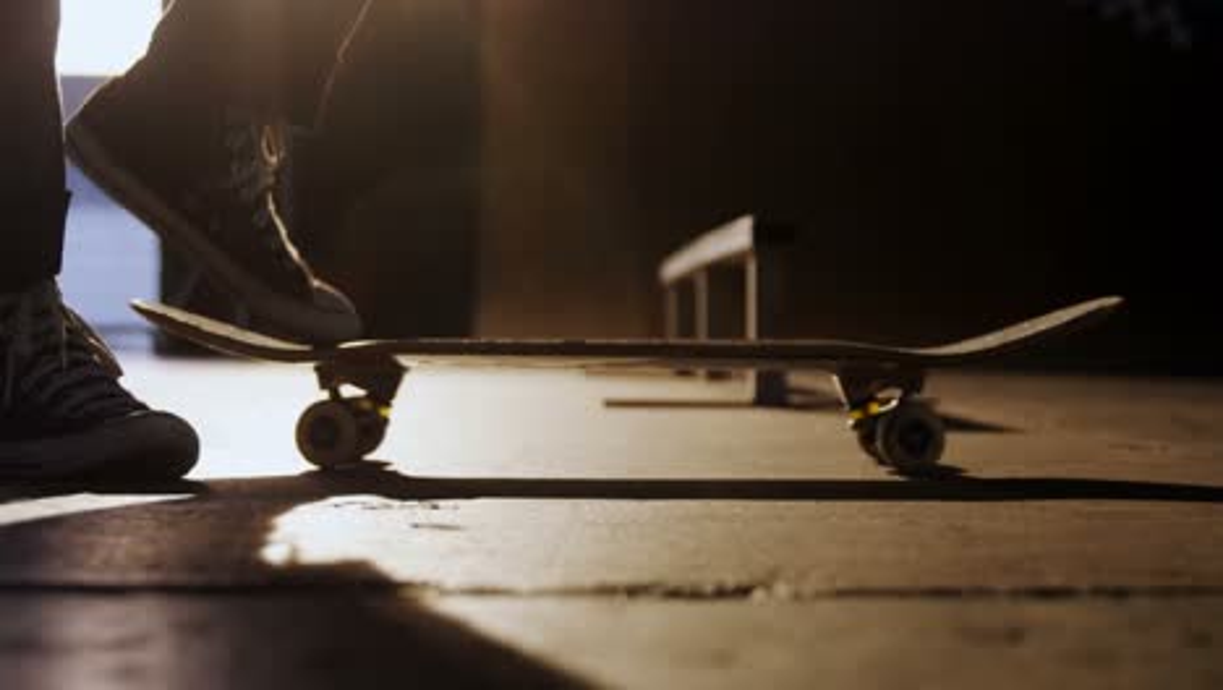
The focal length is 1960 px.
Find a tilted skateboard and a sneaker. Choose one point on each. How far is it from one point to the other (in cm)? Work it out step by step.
Tilted skateboard: pixel (847, 361), depth ≈ 157.8 cm
Sneaker: pixel (210, 199), depth ≈ 150.8 cm
Gap across the image ≈ 51.5 cm
Depth gap = 157.8 - 150.8 = 7.0 cm
Distance = sqrt(gap across the image^2 + depth gap^2) = sqrt(51.5^2 + 7.0^2) = 52.0 cm
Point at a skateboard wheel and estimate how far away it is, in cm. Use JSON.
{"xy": [910, 437], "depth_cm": 156.8}
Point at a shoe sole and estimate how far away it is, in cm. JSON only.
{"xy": [202, 246], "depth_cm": 150.6}
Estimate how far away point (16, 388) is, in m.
1.414
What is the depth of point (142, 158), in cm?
149.8
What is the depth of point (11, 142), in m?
1.393
